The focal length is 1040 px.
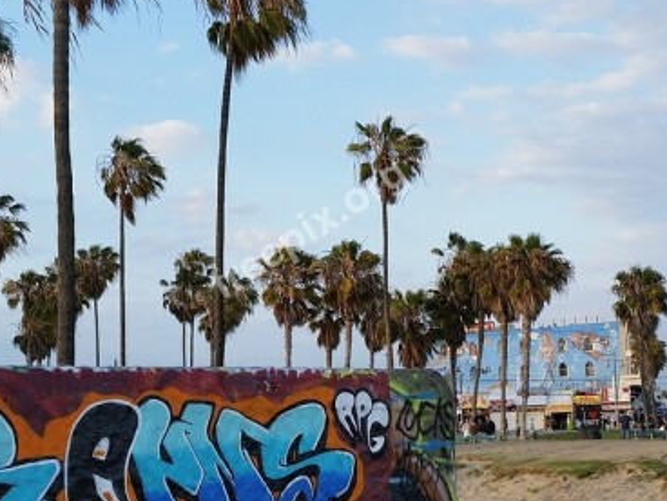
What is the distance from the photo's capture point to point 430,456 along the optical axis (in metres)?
10.3

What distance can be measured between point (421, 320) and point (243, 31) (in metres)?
33.7

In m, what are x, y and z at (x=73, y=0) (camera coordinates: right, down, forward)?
(-4.00, -3.83, 16.28)

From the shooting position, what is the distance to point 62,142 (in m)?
15.3

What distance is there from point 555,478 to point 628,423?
32.7 m

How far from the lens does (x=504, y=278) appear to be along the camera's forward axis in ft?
176

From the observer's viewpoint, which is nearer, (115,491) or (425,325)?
(115,491)

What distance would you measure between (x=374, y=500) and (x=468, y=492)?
20745 millimetres

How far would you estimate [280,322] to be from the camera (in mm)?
57105

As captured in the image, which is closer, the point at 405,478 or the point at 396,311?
the point at 405,478

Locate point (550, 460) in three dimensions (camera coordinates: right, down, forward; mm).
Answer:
(6755, 6528, 32058)

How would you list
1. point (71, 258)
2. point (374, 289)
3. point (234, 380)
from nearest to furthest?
1. point (234, 380)
2. point (71, 258)
3. point (374, 289)

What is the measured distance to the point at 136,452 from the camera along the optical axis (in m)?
8.02

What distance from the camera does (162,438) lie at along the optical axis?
8197 mm

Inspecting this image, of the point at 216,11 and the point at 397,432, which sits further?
the point at 216,11

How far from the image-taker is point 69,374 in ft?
25.3

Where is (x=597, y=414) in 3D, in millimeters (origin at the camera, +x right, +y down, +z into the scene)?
(15878, 9876, 61957)

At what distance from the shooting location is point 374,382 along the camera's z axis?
9.96 m

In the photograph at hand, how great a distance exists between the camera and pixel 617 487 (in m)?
25.8

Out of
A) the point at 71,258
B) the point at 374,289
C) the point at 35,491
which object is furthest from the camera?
the point at 374,289

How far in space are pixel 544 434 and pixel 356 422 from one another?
50.2 metres

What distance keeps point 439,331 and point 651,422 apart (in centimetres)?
1353

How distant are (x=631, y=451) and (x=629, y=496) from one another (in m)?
9.70
